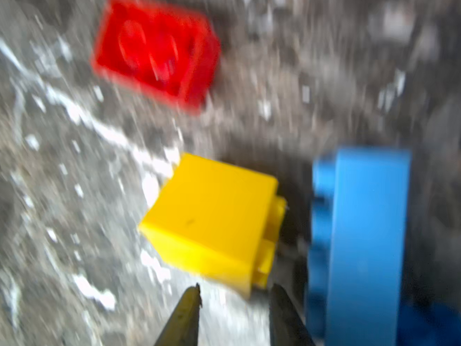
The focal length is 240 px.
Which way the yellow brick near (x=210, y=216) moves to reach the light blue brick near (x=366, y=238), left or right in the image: right.
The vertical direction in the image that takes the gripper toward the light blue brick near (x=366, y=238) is up.
